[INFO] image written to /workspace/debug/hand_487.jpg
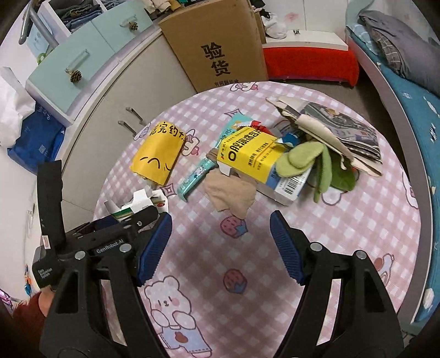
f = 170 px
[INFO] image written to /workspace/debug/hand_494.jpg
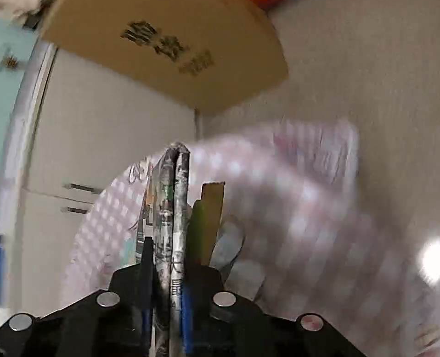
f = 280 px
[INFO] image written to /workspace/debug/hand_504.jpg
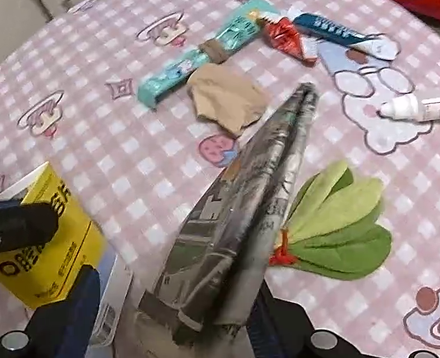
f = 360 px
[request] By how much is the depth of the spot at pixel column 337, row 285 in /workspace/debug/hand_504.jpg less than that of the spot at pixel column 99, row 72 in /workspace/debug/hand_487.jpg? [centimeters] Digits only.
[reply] 28.6
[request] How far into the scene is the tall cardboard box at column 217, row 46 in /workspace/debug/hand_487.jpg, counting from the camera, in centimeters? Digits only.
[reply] 70.6
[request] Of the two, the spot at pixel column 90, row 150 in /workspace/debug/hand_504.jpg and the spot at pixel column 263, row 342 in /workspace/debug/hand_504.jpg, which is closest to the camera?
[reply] spot at pixel column 263, row 342 in /workspace/debug/hand_504.jpg
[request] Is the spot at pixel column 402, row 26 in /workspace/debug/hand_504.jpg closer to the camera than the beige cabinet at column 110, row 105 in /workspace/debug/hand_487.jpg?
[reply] Yes.
